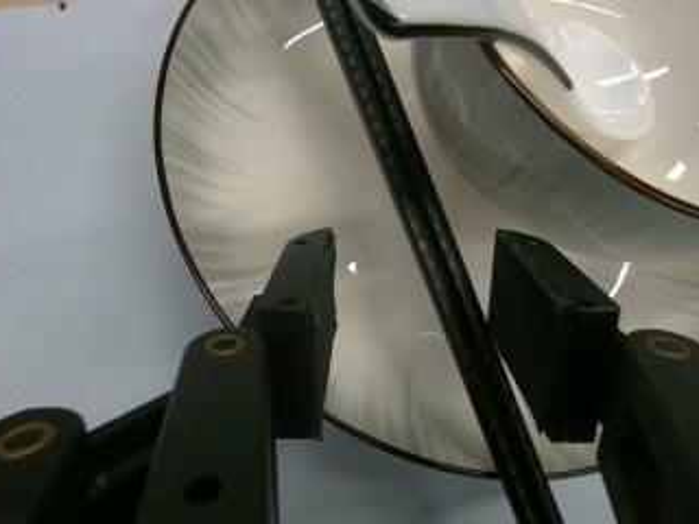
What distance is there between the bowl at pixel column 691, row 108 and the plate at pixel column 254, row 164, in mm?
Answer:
Roughly 132 mm in a straight line.
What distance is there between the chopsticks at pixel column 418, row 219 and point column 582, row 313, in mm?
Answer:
Roughly 35 mm in a straight line.
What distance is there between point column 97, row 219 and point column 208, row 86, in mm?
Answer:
Roughly 50 mm in a straight line.
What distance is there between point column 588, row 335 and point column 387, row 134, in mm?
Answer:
Roughly 51 mm in a straight line.
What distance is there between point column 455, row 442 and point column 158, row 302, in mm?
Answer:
Roughly 88 mm in a straight line.
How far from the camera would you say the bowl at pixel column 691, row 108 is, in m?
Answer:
The camera is 0.137 m from the bowl at pixel column 691, row 108.
